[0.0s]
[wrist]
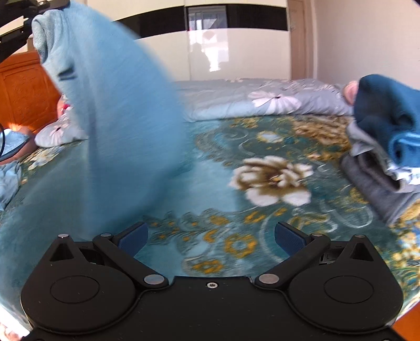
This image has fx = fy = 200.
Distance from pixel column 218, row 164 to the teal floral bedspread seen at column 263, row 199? About 142 mm apart.
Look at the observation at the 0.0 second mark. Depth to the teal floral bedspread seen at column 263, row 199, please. 297 mm or so.
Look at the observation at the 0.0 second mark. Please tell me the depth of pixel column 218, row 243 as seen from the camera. Close to 238 mm.
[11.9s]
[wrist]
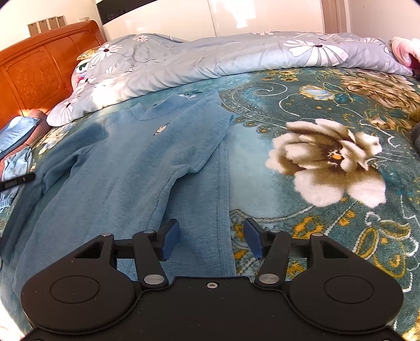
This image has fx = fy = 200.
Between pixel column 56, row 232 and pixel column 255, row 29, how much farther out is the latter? 1144 mm, approximately.
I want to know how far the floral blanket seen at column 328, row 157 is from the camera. Estimated at 198 mm.
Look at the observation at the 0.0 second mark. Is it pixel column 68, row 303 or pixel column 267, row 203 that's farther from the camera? It's pixel column 267, row 203.
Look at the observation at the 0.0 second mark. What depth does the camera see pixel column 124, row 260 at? It's 65 mm away.
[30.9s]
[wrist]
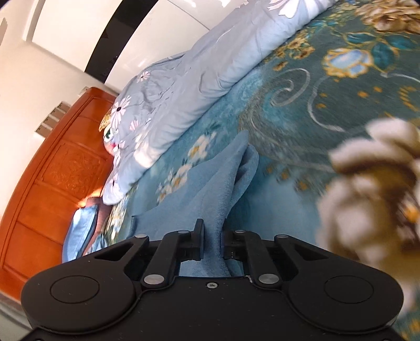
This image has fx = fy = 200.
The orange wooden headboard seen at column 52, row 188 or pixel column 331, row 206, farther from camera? The orange wooden headboard seen at column 52, row 188 is the farther one.
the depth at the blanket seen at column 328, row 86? The camera is 195 mm from the blanket seen at column 328, row 86.
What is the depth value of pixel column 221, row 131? That's 363 mm.
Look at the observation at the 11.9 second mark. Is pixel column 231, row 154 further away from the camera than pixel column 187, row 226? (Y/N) Y
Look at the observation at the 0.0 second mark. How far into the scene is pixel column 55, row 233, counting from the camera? Around 255 mm.
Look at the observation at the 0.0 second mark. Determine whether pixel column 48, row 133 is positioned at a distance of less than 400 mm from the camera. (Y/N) N
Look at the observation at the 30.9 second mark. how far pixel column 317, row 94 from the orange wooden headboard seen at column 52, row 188 ~1254 mm
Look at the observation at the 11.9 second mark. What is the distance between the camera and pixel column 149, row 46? 1094 mm or so.
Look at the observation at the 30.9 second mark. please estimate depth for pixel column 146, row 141 608 mm or so.
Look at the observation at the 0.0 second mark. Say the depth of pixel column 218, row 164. 407 mm or so.
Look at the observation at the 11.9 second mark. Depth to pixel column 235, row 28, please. 1367 mm.
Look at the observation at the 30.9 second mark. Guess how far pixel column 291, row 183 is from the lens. It's about 186 mm away.
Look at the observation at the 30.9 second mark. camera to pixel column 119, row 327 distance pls The camera is 34 mm from pixel column 119, row 327.
